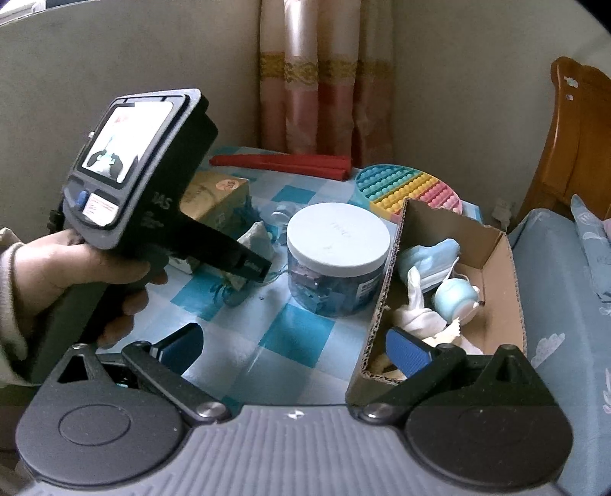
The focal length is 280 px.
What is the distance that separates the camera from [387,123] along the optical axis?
97.3 cm

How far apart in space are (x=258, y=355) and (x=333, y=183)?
341 mm

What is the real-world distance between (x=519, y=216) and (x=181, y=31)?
1249 millimetres

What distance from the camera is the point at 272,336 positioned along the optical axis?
25.9 cm

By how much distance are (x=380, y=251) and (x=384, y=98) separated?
88.6cm

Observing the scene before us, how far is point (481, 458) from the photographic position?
0.112 feet

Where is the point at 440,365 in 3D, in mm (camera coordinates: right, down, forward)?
(44, 32, 75)

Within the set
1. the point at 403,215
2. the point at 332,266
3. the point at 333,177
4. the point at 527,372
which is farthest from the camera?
the point at 333,177

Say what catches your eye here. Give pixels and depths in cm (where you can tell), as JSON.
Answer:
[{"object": "curtain", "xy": [324, 76]}, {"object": "box", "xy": [492, 275], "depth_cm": 28.0}]

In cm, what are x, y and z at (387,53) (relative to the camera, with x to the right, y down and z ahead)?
(31.3, -71.6, 74.9)

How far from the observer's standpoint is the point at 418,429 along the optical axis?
46 mm

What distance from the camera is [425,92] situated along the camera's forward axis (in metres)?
0.871

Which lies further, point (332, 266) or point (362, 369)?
point (332, 266)

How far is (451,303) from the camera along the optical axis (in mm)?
240

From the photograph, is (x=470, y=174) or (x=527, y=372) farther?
(x=470, y=174)

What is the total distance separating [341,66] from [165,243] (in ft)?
2.062

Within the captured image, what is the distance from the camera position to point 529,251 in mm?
720

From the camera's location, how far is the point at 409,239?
0.337 metres
